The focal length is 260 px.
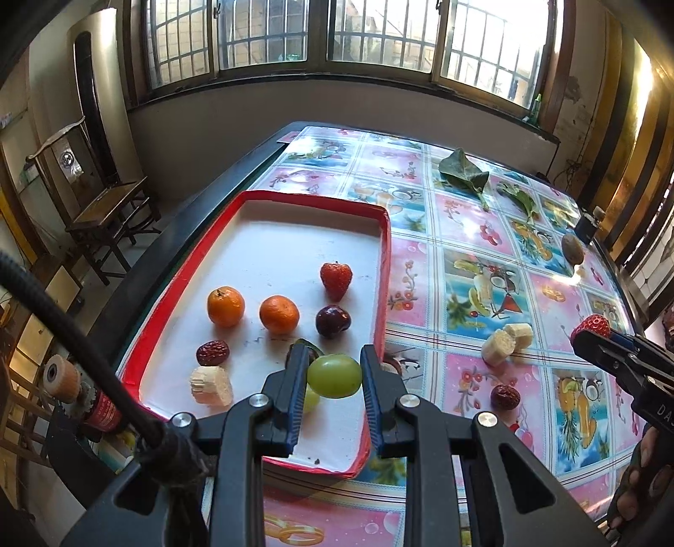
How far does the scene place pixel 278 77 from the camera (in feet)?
3.20

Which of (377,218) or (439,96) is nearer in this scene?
(377,218)

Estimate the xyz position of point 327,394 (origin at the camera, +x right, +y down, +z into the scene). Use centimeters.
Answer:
(-0.3, 4.9, 10.8)

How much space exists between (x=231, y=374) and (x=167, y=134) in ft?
5.84

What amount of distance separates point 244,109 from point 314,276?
1.35m

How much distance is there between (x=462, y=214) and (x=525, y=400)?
0.956 feet

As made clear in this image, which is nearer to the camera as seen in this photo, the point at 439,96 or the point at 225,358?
the point at 225,358

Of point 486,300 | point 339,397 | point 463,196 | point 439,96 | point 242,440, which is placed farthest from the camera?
point 439,96

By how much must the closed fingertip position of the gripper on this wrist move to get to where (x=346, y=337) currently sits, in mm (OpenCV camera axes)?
(11, 12, 94)

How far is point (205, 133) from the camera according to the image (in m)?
1.23

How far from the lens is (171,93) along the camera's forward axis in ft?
3.42

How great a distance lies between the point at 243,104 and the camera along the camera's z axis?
1.10 m

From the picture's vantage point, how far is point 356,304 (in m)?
0.25

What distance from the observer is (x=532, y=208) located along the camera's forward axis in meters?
0.39

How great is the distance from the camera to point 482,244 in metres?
0.32

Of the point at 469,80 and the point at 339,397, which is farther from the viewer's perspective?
the point at 469,80

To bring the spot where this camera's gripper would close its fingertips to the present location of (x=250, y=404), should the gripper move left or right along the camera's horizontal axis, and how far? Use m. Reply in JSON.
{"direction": "left", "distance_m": 0.028}

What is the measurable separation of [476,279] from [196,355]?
31.3 centimetres

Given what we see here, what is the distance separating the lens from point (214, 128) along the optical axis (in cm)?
120.4

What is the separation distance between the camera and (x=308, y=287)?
0.26 meters

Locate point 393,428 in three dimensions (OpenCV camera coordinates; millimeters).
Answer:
(19, 46, 72)

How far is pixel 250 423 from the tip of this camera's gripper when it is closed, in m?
0.07

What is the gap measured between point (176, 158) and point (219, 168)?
13.88 inches

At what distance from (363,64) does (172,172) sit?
141.1cm

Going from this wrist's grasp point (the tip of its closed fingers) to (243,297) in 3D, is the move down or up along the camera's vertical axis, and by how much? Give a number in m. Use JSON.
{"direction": "up", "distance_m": 0.022}

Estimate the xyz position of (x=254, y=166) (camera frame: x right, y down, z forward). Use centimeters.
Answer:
(-14.9, -22.1, 43.4)

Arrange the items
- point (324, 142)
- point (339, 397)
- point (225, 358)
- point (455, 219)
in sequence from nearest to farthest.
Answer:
point (339, 397), point (225, 358), point (455, 219), point (324, 142)
